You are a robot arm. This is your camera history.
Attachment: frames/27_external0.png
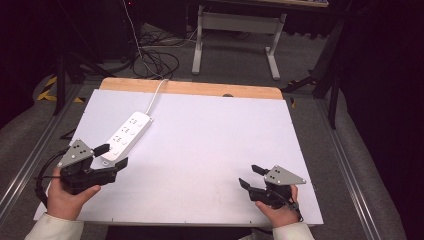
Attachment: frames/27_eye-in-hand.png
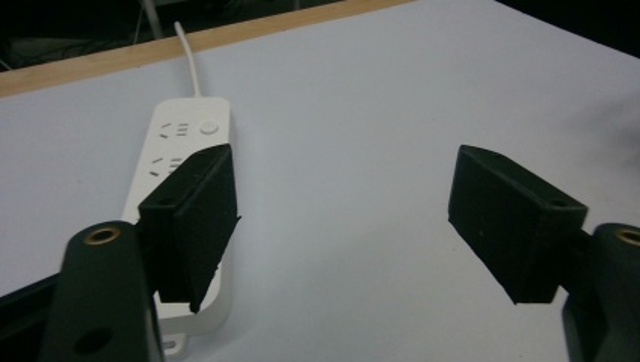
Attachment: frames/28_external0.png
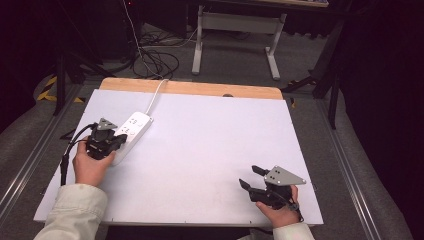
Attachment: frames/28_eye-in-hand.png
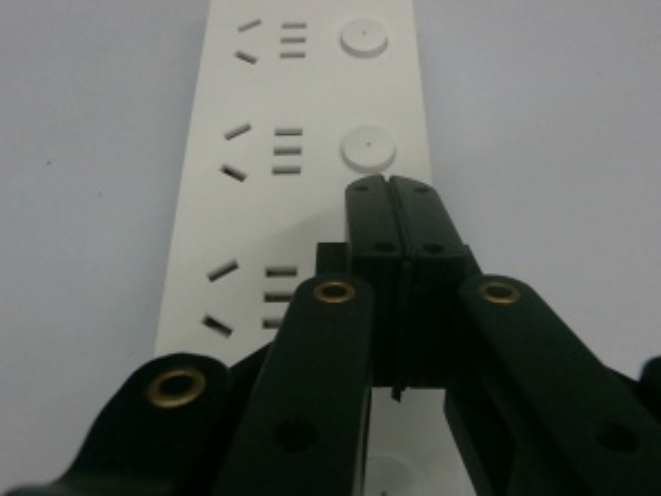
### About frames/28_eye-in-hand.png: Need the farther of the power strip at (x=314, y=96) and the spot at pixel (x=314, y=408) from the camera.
The power strip at (x=314, y=96)

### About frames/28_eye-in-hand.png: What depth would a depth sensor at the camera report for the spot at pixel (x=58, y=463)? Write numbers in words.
Thirteen centimetres

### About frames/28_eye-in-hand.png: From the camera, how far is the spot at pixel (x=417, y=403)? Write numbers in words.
Nine centimetres

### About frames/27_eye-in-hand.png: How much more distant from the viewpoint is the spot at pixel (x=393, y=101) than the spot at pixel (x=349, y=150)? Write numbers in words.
Six centimetres

